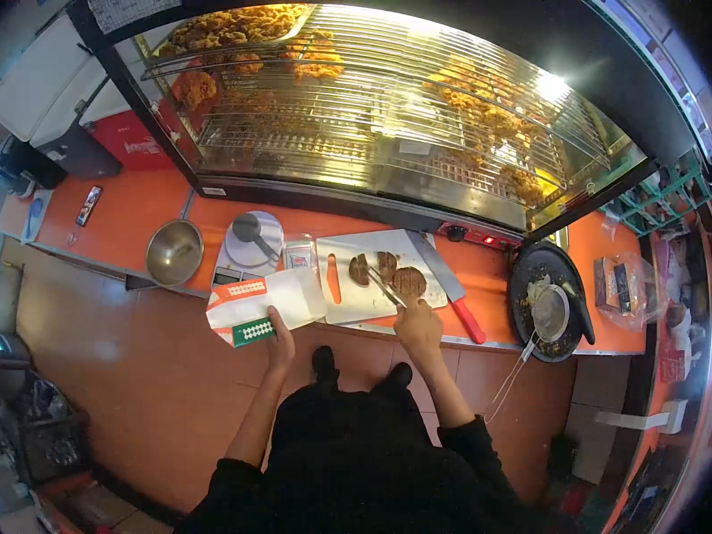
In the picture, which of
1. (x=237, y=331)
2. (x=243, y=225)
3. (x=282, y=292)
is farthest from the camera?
(x=243, y=225)

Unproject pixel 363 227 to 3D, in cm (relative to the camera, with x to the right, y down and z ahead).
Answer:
(1.8, -9.9, 67.5)

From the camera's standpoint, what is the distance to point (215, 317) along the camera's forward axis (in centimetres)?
38.2

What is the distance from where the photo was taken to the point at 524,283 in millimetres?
646

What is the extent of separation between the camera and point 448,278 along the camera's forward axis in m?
0.66

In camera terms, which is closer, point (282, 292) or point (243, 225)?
point (282, 292)

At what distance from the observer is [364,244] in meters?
0.66

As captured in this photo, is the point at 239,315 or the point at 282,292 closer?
the point at 239,315

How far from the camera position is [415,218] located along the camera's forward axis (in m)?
0.68

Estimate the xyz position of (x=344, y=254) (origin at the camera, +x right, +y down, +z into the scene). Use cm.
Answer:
(-2.6, -3.0, 64.5)

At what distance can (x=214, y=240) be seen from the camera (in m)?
0.70

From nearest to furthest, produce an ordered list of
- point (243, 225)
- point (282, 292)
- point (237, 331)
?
point (237, 331)
point (282, 292)
point (243, 225)

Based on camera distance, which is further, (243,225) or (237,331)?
(243,225)

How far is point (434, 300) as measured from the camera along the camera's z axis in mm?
638

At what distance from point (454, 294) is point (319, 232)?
366mm

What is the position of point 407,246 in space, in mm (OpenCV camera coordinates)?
(127, -50, 668)

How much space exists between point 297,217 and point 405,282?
0.32 meters

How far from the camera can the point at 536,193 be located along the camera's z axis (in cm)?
49.6

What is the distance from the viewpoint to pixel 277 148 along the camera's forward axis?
0.57 m

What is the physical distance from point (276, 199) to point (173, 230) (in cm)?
29.6

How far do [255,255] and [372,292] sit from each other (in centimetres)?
28.3

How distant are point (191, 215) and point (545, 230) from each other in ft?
2.98

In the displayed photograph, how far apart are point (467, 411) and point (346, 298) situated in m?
0.37
